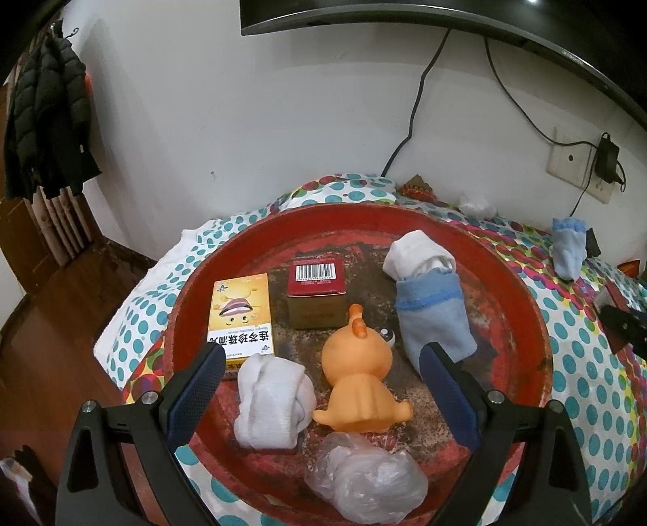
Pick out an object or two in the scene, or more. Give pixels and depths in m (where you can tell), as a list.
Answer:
- orange toy (360,376): 0.132 m
- wooden floor (53,324)
- yellow box (242,314): 0.185 m
- red-topped box (316,293): 0.184 m
- white sock roll (273,401): 0.120 m
- jacket (45,117)

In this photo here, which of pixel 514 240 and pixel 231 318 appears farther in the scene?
pixel 514 240

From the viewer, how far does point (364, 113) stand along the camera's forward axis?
35.9 centimetres

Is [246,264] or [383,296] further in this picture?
[246,264]

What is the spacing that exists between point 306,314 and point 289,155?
1.299ft

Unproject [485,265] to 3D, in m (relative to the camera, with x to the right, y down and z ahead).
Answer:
(0.182, -0.010, 0.235)

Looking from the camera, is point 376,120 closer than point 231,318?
No

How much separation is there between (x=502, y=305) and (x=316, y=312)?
195 mm

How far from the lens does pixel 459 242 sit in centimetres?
26.1

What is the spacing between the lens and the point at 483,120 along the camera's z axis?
0.911ft

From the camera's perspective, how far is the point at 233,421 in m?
0.148

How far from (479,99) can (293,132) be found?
34.9 centimetres

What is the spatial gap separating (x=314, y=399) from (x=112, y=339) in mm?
454

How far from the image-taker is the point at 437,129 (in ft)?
1.068

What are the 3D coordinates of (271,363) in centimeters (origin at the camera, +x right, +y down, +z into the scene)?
(-3.0, 5.2, 13.8)

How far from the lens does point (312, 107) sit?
0.383 meters

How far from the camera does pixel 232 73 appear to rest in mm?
375

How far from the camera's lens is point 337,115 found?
38.0cm
